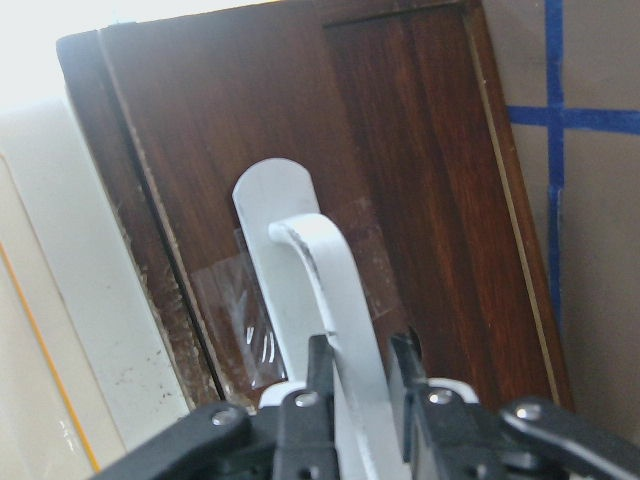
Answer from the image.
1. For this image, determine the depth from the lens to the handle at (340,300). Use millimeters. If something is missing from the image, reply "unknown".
148
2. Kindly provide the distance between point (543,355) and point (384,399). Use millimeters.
166
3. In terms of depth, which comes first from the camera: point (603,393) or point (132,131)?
point (132,131)
